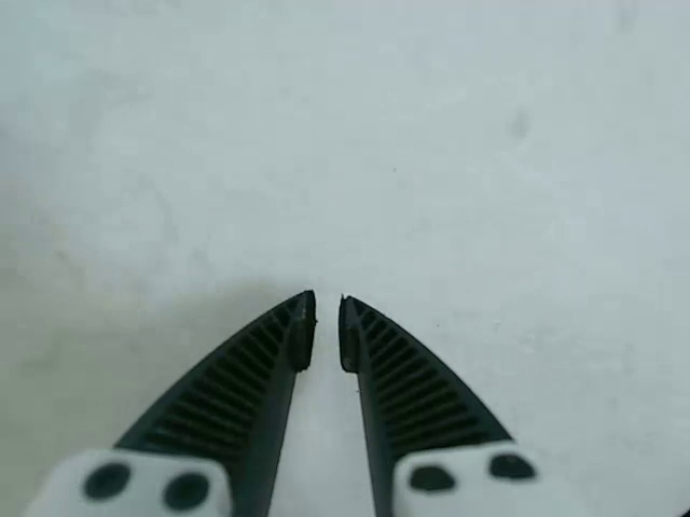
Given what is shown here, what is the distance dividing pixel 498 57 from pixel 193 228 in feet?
0.40

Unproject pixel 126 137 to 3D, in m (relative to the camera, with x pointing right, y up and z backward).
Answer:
(-0.076, 0.040, -0.162)

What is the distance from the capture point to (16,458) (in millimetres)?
166

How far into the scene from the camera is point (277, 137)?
0.547ft

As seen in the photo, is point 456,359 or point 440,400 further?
point 456,359

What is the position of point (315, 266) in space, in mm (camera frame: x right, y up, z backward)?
(-15, -3, -171)

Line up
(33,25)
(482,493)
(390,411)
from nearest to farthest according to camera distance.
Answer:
(482,493) < (390,411) < (33,25)

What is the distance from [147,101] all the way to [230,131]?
1.11 inches

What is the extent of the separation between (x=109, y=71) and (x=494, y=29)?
13.0 centimetres

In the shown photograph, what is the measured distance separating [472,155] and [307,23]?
73 mm

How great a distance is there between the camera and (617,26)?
7.01 inches

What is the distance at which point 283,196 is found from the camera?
168 mm

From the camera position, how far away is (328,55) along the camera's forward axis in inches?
6.46

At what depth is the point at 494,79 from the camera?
6.77 inches

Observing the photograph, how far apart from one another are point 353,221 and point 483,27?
0.08 m

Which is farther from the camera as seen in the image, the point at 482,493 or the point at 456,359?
the point at 456,359

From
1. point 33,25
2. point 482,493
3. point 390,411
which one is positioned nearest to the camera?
point 482,493

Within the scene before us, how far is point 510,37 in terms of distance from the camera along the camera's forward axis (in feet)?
0.56

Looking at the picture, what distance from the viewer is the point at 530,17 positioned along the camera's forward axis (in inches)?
6.67

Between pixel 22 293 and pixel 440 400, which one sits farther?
pixel 22 293

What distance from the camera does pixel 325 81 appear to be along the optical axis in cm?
16.5

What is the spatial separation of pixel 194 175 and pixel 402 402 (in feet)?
0.36

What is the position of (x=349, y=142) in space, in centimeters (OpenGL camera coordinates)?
(-0.2, 4.0, -16.9)
